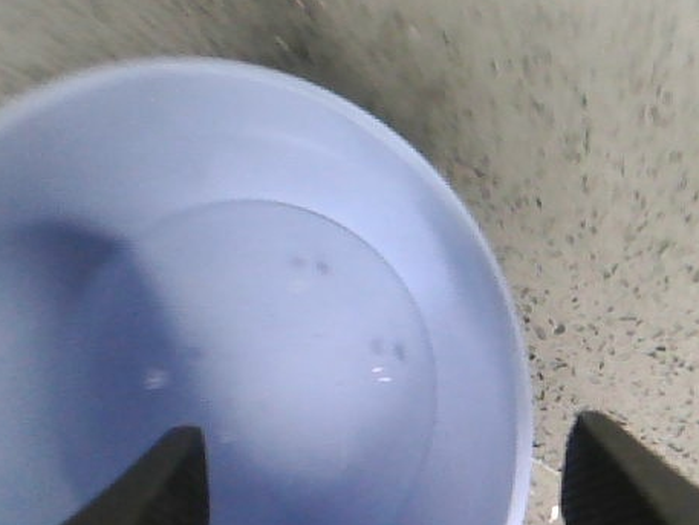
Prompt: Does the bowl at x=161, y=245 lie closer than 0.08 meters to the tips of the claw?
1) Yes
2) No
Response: 2

